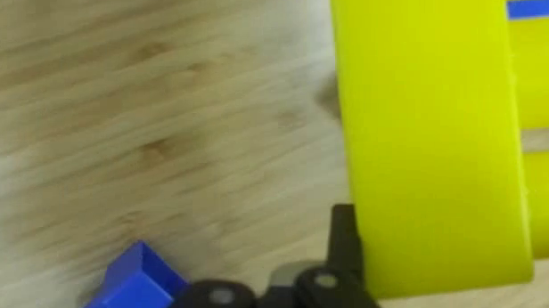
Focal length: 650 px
Operator: the depth at the spot at (319,222)? [centimetres] Reply in plain English.
Robot: I'd estimate 28.4 cm.
Operator: Distance of the yellow block seen at (430,83) from the lens? [centimetres] Reply in plain English.
Robot: It's about 12.9 cm away.
Operator: i need the depth for the spot at (125,239)
[centimetres] Reply in plain English.
Robot: About 26.3 cm from the camera.
Operator: Find the depth of the spot at (352,175). [centimetres] Reply in plain English.
Robot: It's roughly 13.4 cm from the lens.
Operator: Distance between the yellow block seen at (430,83) and the spot at (27,254) please
[centimetres] Reply in plain English.
Robot: ~18.1 cm
Operator: Depth estimate for the spot at (27,254), please. [centimetres] Reply in plain English.
Robot: The camera is 25.4 cm from the spot at (27,254).
Operator: Estimate the true distance between the spot at (319,222) and the spot at (352,175). [centimetres] Reply in plain English.
Robot: Close to 15.3 cm.
Operator: From the camera, how far is the spot at (460,176)? [centimetres] Reply in plain English.
Robot: Maybe 13.0 cm.
